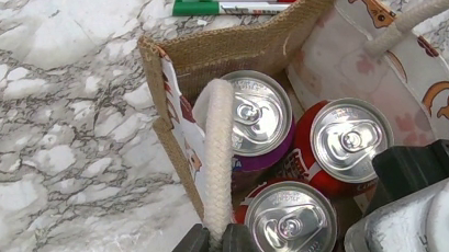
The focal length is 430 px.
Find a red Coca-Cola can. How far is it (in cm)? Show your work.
Location: (340, 134)
Edges: (321, 191), (358, 99)
Size in the image = √((358 − 321)² + (191 − 99)²) = 99 px
True size ≈ 6.2 cm
Depth = focal length × true size / size in the image = 430 × 6.2 / 99 = 26.9 cm
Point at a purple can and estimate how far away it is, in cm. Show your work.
Location: (262, 114)
Edges: (256, 71), (264, 172)
Size in the image = √((264 − 256)² + (172 − 71)²) = 101 px
True size ≈ 6.1 cm
Depth = focal length × true size / size in the image = 430 × 6.1 / 101 = 26.0 cm
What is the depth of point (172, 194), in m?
0.358
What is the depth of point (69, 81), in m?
0.363
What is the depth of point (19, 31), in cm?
36.5
